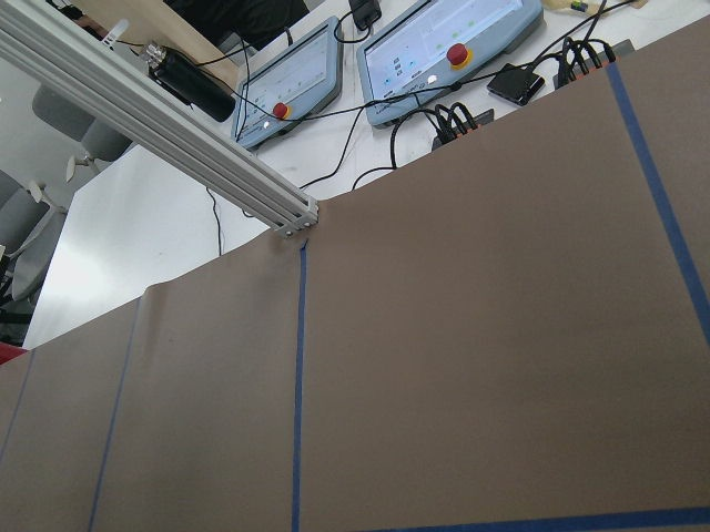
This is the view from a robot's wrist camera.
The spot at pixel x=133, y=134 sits 537 millimetres from the camera.
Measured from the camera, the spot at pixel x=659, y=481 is 342 millimetres away.
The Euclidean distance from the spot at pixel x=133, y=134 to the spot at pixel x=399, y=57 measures 483 millimetres.
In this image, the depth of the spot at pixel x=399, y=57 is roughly 848 millimetres.
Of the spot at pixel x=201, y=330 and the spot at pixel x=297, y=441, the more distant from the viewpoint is the spot at pixel x=201, y=330.
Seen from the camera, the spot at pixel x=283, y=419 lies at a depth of 579 millimetres.
